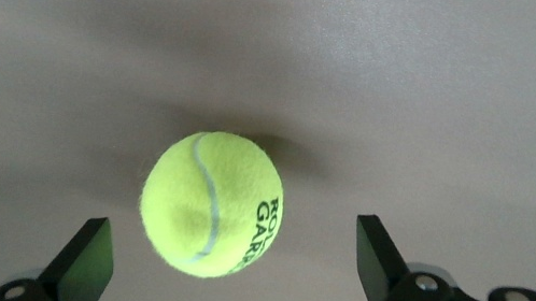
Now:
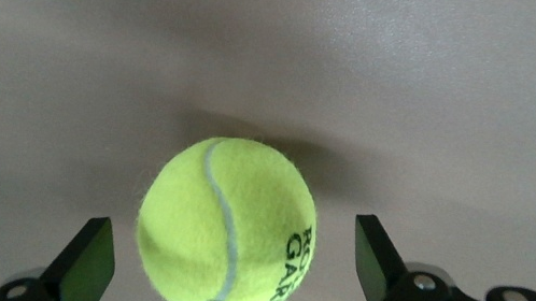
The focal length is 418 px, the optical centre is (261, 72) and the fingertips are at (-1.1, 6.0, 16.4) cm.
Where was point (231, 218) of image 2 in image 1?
[213, 188]
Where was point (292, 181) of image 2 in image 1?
[262, 162]
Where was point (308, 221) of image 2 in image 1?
[275, 194]
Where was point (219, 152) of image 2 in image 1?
[204, 141]
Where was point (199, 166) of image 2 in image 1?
[189, 151]
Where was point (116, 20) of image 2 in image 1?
[114, 34]
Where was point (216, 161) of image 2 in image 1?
[202, 148]
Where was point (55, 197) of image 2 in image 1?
[55, 186]
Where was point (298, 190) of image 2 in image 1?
[267, 170]
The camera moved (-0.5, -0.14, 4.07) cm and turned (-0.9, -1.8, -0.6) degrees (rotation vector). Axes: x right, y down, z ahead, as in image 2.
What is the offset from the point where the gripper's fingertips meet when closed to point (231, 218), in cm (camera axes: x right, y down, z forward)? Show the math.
In image 1: (213, 188)
Lens distortion: small
Corrected for the turn = (213, 188) rotated by (0.9, 1.8, 0.6) degrees = (225, 180)
Parallax in y = 180 - 218 = -38 px
Pixels from centre = 180 - 72 = 108 px
Depth = (focal length × move down - pixels from centre × move ahead) / parallax = (418 × (-0.14) - 108 × 4.07) / (-38) = (-58.52 - 439.56) / (-38) = -498.08 / (-38) = 13.1 cm
Right of the camera = (x - centre x) × depth / focal length = (231 - 261) × 13.1 / 418 = -0.9 cm
Down from the camera = (y - centre y) × depth / focal length = (218 - 72) × 13.1 / 418 = 4.6 cm
Offset = (right, down, depth) - fingertips = (-0.9, 4.6, 13.1) - (-1.1, 6.0, 16.4) = (0.2, -1.4, -3.3) cm
Between the fingers? maybe
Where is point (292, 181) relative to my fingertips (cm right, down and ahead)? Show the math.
In image 1: (262, 162)
Lens distortion: small
Corrected for the turn = (262, 162) rotated by (0.9, 1.8, 0.6) degrees = (274, 155)
Parallax in y = 155 - 181 = -26 px
Pixels from centre = 155 - 72 = 83 px
Depth = (focal length × move down - pixels from centre × move ahead) / parallax = (418 × (-0.14) - 83 × 4.07) / (-26) = (-58.52 - 337.81) / (-26) = -396.33 / (-26) = 15.2 cm
Right of the camera = (x - centre x) × depth / focal length = (292 - 261) × 15.2 / 418 = 1.1 cm
Down from the camera = (y - centre y) × depth / focal length = (181 - 72) × 15.2 / 418 = 4.0 cm
Offset = (right, down, depth) - fingertips = (1.1, 4.0, 15.2) - (-1.1, 6.0, 16.4) = (2.2, -2.0, -1.2) cm
Between the fingers? no
